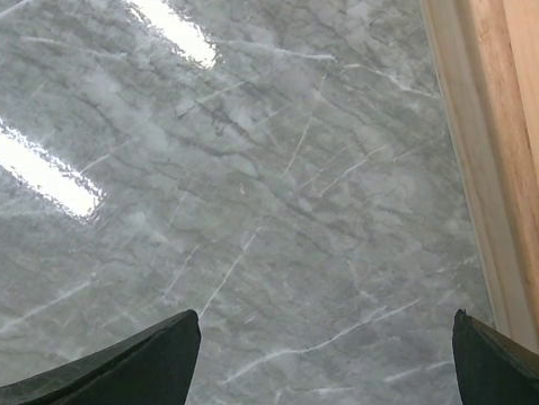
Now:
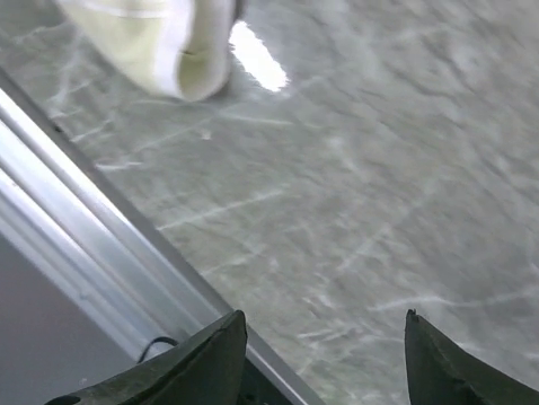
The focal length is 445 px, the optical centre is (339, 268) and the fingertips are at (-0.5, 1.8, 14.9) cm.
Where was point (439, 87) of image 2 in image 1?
[228, 147]
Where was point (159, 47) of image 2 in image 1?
out of view
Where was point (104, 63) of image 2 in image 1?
out of view
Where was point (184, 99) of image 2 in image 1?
out of view
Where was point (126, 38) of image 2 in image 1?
out of view
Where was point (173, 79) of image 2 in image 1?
out of view
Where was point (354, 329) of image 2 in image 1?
out of view
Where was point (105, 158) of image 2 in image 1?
out of view
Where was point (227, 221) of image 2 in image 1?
[28, 333]
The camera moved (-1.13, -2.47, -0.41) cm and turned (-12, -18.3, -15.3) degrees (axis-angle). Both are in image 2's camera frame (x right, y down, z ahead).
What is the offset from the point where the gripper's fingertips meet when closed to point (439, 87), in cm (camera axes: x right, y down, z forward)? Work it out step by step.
Match in image 1: (228, 147)
Lens distortion: small
Corrected for the turn = (228, 147) rotated by (12, 18.3, 15.3) degrees = (419, 35)
Shift in y = 35 − 87 = -52 px
Pixels from centre = 35 − 268 = -233 px
Depth = (focal length × move down − pixels from centre × move ahead) ÷ shift = (445 × (-2.47) − (-233) × (-0.41)) ÷ (-52) = (-1099.15 − 95.53) ÷ (-52) = -1194.68 ÷ (-52) = 23.0 cm
Right of the camera = (x − centre x) × depth ÷ focal length = (439 − 339) × 23.0 ÷ 445 = 5.2 cm
Down from the camera = (y − centre y) × depth ÷ focal length = (87 − 268) × 23.0 ÷ 445 = -9.4 cm
From the fingertips = (right, down, depth) − fingertips = (5.2, -9.4, 23.0) − (-0.5, 1.8, 14.9) = (5.7, -11.2, 8.1) cm
Between the fingers? no
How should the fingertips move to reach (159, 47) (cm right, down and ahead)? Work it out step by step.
Match in image 1: out of view, so can't triangulate
Depth ≈ 21.5 cm
Right of the camera ≈ -8.8 cm
Down from the camera ≈ -10.8 cm
From the fingertips = (right, down, depth) − fingertips = (-8.8, -10.8, 21.5) − (-0.5, 1.8, 14.9) = (-8.3, -12.6, 6.6) cm
Between the fingers? no
